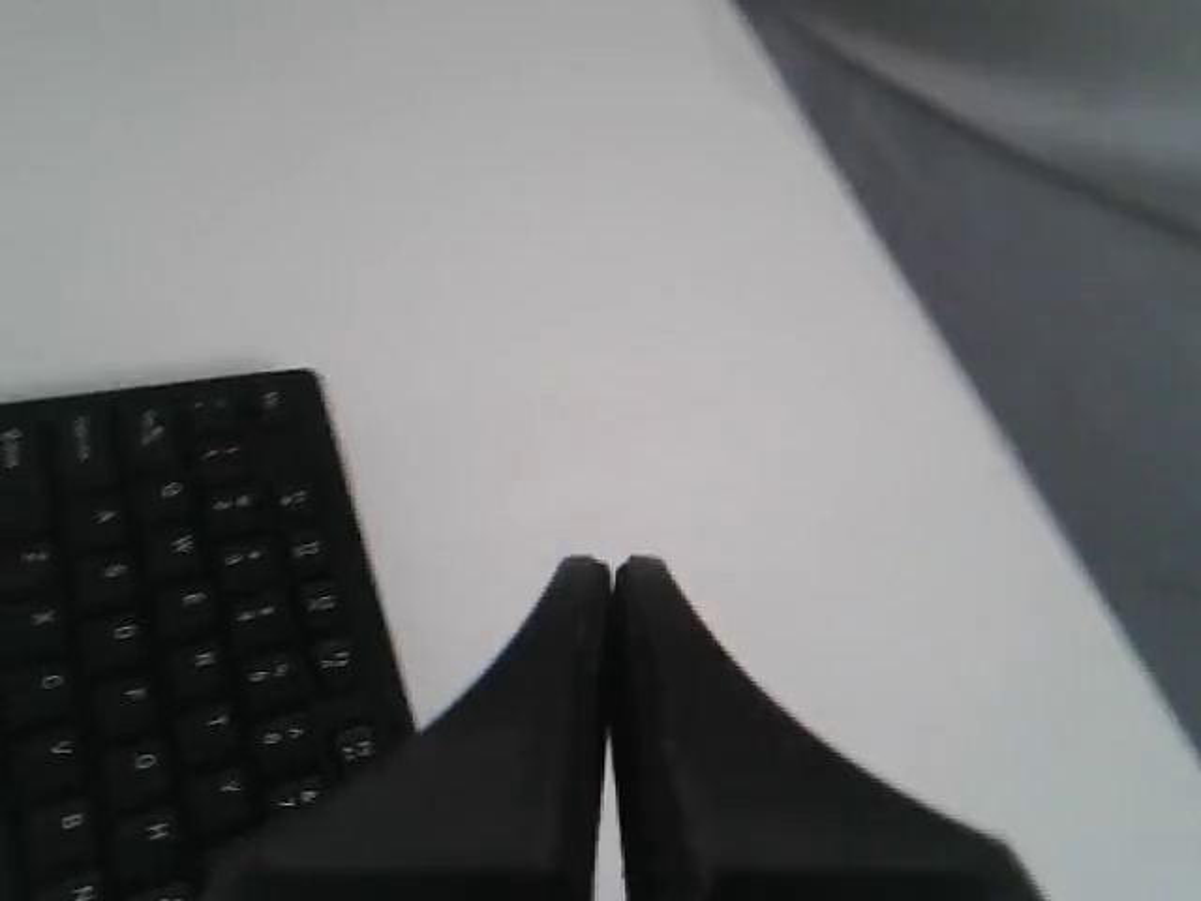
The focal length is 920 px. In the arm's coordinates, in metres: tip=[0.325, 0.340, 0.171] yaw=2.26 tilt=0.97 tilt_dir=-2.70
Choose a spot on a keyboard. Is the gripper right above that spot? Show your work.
Keyboard: at (167, 603)
Going straight down, the gripper lands at: (361, 870)
Offset right in the image ≈ -0.070 m
Offset up in the image ≈ 0.067 m
Image right, in the arm's axes = (cos(yaw), sin(yaw)) = (cos(2.26), sin(2.26)) = (-0.636, 0.772)
Image up, in the arm's axes = (-sin(yaw), cos(yaw)) = (-0.772, -0.636)
Move = offset right · image right + offset up · image up = -0.070 · (-0.636, 0.772) + 0.067 · (-0.772, -0.636) = (-0.007, -0.097) m
Target = tip + move = (0.325, 0.340) + (-0.007, -0.097) = (0.318, 0.243) m
Length of the move = √((-0.007)² + (-0.097)²) = 0.097 m
Lined up (within 0.02 m)? 0.097 ≥ 0.02, so no
